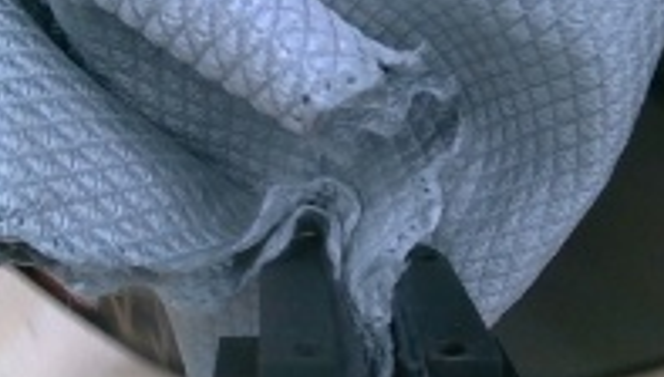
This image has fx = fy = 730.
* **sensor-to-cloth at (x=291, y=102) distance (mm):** 83
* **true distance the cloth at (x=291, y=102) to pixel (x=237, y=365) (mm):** 31
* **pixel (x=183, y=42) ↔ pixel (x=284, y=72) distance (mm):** 12
